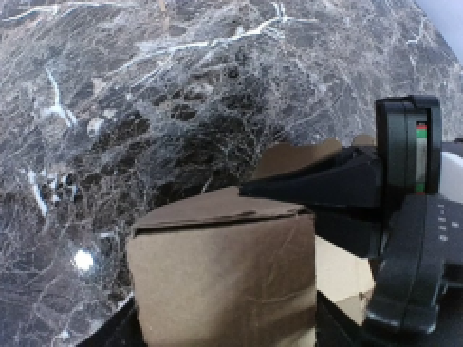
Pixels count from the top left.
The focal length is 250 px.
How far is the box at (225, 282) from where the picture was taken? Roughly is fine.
7cm.
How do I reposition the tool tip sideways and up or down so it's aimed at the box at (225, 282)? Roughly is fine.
Left 0cm, then up 3cm.
